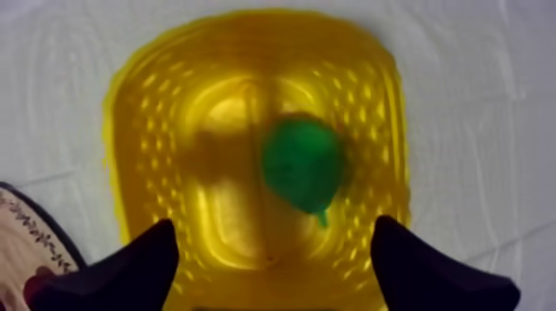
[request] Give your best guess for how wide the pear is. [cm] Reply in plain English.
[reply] Width-wise, the pear comes in at 7.4 cm.
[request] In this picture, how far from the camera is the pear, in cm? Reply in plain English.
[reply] Relative to the camera, the pear sits at a depth of 25.6 cm.
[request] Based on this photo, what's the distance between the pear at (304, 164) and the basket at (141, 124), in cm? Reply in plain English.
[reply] Taking depth into account, the pear and the basket are 12.8 cm apart.
